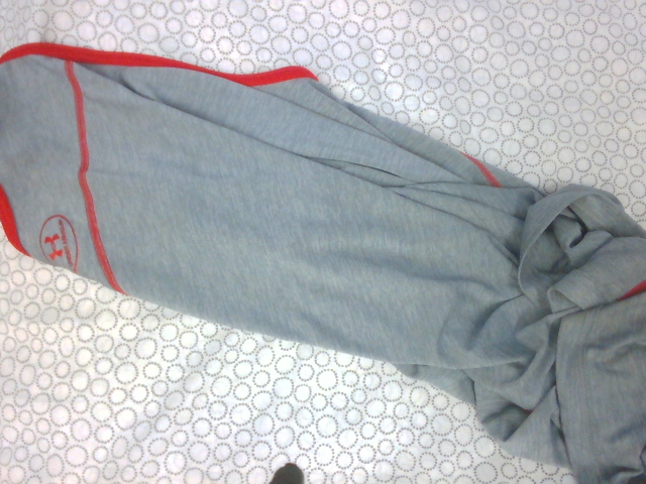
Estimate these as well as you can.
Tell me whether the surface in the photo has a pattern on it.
Yes, it is patterned.

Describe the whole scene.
A grey piece of clothing with red edging and red stitching is laid across a white fabric-like surface covered in dotted circles. Its left part is fairly flat and shows a round red logo, while its right part is crumpled into folds. A small dark tip pokes in at the bottom edge of the view.

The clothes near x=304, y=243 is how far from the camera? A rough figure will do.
493 millimetres.

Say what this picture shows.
A grey garment with red trim and a red logo lies partly bunched up on a white surface patterned with circles.

